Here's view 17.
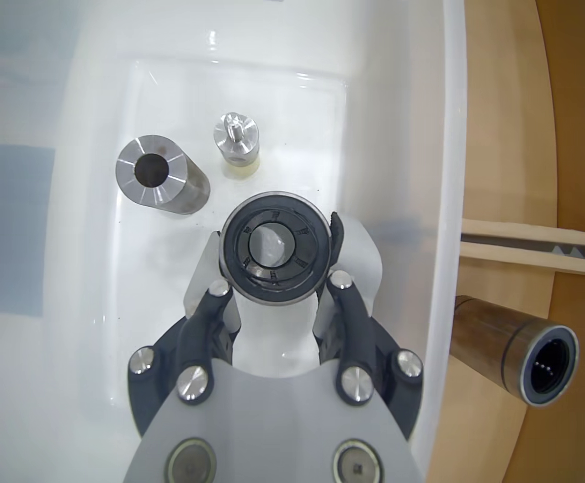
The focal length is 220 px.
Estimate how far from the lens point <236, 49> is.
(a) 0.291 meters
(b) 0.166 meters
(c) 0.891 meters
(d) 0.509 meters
(b)
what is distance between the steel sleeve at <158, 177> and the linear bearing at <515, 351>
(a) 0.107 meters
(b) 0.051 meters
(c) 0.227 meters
(c)
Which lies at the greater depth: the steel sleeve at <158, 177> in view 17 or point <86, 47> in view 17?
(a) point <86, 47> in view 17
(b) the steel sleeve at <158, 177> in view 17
(a)
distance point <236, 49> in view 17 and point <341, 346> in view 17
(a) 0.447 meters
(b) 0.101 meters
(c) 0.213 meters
(c)
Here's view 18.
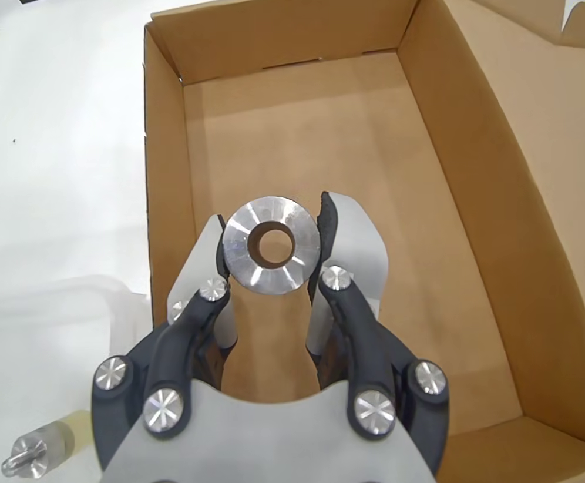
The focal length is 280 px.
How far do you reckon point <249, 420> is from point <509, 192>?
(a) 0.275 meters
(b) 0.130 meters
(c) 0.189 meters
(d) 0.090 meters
(c)
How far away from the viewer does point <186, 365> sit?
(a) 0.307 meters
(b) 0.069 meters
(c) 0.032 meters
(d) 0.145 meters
(b)
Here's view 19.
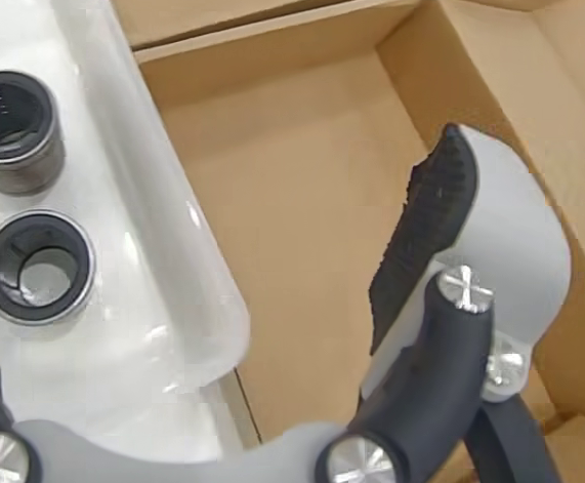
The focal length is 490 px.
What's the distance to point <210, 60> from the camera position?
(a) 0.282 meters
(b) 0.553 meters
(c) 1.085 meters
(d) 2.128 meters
(a)
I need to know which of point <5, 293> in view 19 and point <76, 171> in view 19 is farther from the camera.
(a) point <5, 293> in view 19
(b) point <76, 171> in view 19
(b)
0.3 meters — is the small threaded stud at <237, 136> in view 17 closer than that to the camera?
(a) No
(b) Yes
(b)
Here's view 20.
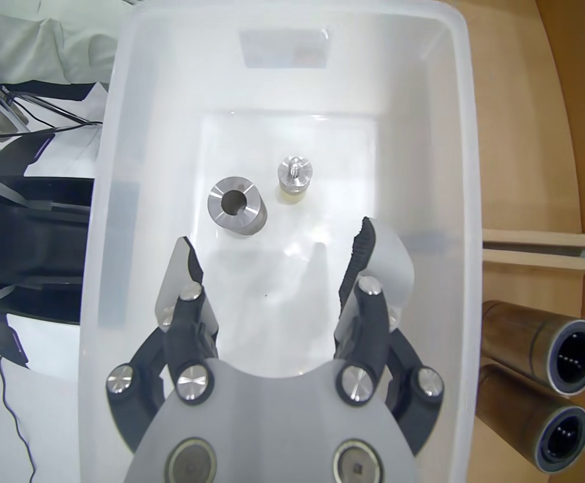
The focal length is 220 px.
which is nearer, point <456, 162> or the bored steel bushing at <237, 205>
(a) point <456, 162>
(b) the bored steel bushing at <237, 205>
(a)
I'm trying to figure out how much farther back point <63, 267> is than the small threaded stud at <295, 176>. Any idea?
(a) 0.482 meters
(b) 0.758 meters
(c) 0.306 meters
(c)
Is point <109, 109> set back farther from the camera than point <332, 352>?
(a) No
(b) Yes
(a)
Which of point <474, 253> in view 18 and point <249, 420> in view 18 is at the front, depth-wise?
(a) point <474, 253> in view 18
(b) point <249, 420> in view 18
(b)
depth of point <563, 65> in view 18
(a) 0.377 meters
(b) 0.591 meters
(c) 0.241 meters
(c)
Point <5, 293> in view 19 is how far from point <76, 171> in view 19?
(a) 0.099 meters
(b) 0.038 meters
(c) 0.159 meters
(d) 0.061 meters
(a)
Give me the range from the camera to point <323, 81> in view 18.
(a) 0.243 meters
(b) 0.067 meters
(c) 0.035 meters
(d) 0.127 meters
(a)
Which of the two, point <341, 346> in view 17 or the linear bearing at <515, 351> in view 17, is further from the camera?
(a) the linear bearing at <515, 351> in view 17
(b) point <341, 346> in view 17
(a)
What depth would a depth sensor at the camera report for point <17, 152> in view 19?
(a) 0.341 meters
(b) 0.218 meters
(b)
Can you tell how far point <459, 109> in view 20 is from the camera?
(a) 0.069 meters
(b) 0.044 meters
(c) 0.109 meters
(c)
